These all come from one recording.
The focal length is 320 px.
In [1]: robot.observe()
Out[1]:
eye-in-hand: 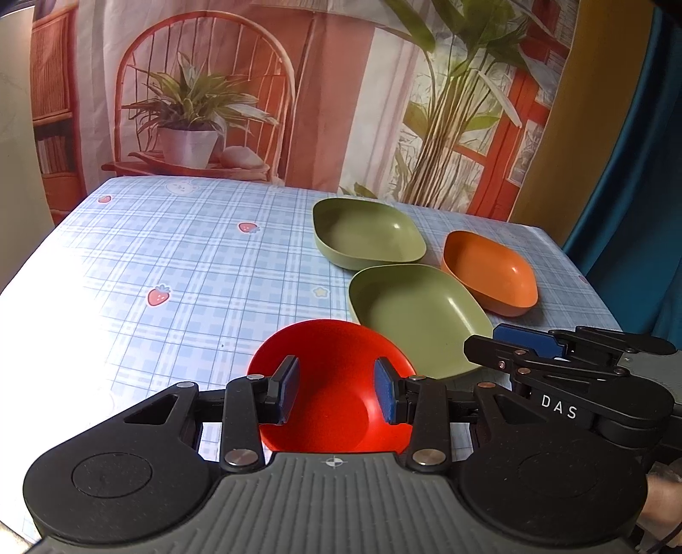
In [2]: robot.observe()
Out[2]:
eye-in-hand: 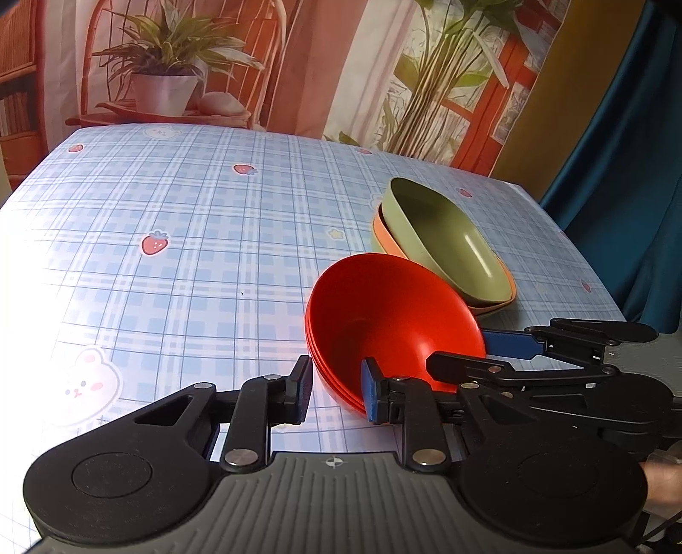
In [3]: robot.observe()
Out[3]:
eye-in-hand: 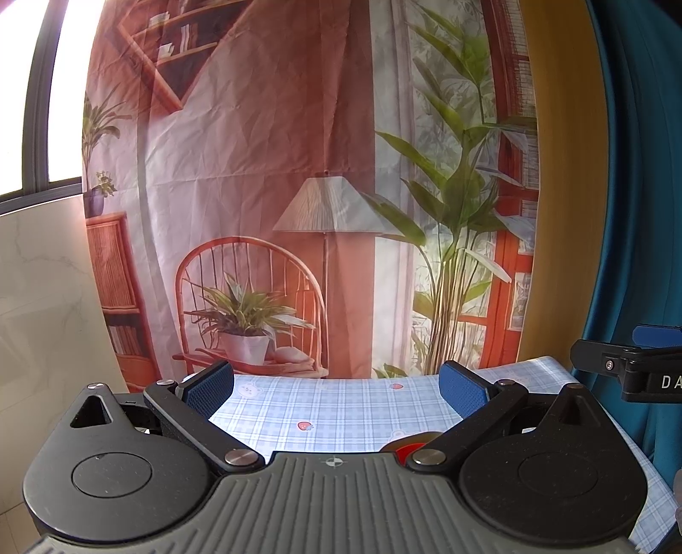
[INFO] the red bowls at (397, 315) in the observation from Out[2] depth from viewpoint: 206 millimeters
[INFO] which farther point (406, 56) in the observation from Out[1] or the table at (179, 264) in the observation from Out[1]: Point (406, 56) in the observation from Out[1]
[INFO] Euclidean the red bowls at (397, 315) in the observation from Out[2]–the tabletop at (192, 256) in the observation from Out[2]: 157 millimeters
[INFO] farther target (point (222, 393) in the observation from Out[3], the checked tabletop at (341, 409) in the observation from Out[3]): The checked tabletop at (341, 409) in the observation from Out[3]
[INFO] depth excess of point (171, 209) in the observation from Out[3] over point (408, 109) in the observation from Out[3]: 108 millimeters
